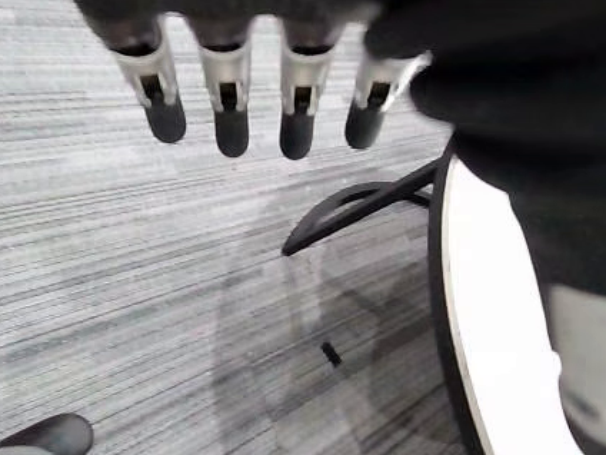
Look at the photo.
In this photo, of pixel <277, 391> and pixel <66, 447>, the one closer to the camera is pixel <66, 447>.
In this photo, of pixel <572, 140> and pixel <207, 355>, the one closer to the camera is pixel <572, 140>.
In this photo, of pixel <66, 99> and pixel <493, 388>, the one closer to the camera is pixel <493, 388>.
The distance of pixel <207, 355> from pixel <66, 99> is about 16 inches.
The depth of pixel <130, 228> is 23 inches.
